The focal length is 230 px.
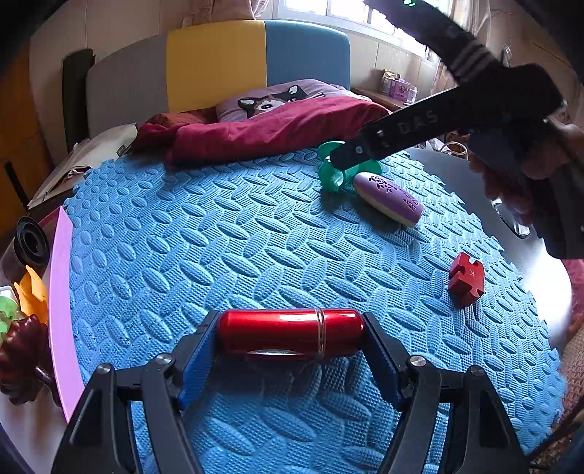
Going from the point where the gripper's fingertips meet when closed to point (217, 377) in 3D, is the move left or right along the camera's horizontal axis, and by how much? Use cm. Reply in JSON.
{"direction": "left", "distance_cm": 3.8}

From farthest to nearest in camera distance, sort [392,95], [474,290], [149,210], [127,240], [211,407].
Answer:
[392,95]
[149,210]
[127,240]
[474,290]
[211,407]

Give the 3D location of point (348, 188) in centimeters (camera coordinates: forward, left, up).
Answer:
(22.0, -6.0, 6.9)

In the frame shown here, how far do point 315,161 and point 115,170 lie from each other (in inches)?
11.70

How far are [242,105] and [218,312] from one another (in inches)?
27.65

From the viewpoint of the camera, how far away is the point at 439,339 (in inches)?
4.78

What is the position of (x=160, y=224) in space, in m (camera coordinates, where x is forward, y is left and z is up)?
(0.173, 0.114, 0.027)

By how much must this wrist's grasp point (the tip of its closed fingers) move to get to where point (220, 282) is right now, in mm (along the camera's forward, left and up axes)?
(11, 45, 17)

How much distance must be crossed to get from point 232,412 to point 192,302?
0.234 feet

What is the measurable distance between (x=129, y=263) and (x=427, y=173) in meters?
0.41

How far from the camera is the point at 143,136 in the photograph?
0.854 feet

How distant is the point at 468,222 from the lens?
0.721 feet

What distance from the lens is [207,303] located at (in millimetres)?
131

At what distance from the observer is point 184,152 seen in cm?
21.0

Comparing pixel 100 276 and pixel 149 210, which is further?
pixel 149 210

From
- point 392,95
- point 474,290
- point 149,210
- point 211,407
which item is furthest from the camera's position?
point 392,95

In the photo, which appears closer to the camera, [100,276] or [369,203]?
[100,276]

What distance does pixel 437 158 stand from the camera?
390 mm

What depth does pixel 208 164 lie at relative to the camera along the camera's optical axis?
0.794ft

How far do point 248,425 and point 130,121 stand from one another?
3.210ft

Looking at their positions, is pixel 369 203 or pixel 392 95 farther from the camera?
pixel 392 95

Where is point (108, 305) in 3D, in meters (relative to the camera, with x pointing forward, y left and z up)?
(0.119, 0.131, -0.036)

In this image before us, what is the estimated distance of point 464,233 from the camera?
203mm

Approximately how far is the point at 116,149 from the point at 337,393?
0.67 m

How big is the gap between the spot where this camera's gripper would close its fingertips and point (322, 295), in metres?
0.03

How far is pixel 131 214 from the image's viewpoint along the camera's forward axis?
18.0cm

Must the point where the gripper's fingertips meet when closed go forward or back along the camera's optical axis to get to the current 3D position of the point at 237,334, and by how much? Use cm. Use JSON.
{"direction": "back", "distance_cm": 3.4}
